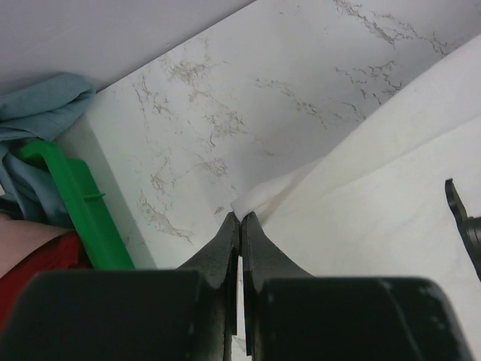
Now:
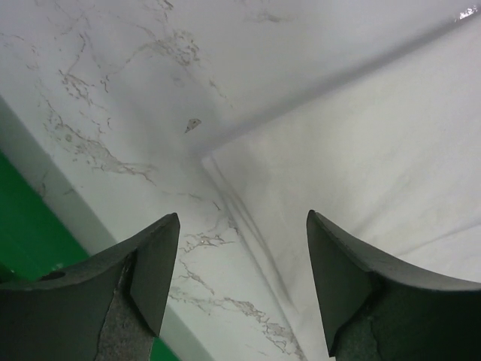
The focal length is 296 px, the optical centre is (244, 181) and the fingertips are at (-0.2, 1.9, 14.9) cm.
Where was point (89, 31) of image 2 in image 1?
[170, 156]
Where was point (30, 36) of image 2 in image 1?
[140, 157]
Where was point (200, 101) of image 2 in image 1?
[224, 196]
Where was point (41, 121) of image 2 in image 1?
[135, 200]
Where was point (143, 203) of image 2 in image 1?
[182, 255]
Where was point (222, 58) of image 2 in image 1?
[239, 173]
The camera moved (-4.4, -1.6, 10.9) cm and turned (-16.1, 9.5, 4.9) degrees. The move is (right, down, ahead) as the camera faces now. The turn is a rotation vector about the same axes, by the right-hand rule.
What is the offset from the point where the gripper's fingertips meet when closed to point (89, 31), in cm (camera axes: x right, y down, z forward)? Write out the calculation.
Match in image 1: (170, 156)
Lens distortion: small
Corrected for the turn = (170, 156) rotated by (16.1, -9.5, -4.9) degrees = (102, 73)
Disparity in y = 73 - 31 = 42 px
Pixels from centre = 73 - 181 = -108 px
Depth = (focal length × move down - pixels from centre × move ahead) / disparity = (296 × (-1.6) - (-108) × 10.9) / 42 = (-473.6 - (-1177.2)) / 42 = 703.6 / 42 = 16.8 cm
Right of the camera ≈ -9.0 cm
Down from the camera ≈ -8.6 cm
Offset = (right, down, depth) - fingertips = (-9.0, -8.6, 16.8) - (-0.2, 1.9, 14.9) = (-8.8, -10.5, 1.9) cm
Would the fingertips close on that exact spot? no
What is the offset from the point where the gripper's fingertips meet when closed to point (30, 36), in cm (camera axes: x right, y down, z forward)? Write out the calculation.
Match in image 1: (140, 157)
Lens distortion: small
Corrected for the turn = (140, 157) rotated by (16.1, -9.5, -4.9) degrees = (66, 76)
Disparity in y = 76 - 36 = 40 px
Pixels from centre = 76 - 181 = -105 px
Depth = (focal length × move down - pixels from centre × move ahead) / disparity = (296 × (-1.6) - (-105) × 10.9) / 40 = (-473.6 - (-1144.5)) / 40 = 670.9 / 40 = 16.8 cm
Right of the camera ≈ -12.3 cm
Down from the camera ≈ -8.4 cm
Offset = (right, down, depth) - fingertips = (-12.3, -8.4, 16.8) - (-0.2, 1.9, 14.9) = (-12.1, -10.3, 1.9) cm
Would the fingertips close on that exact spot? no
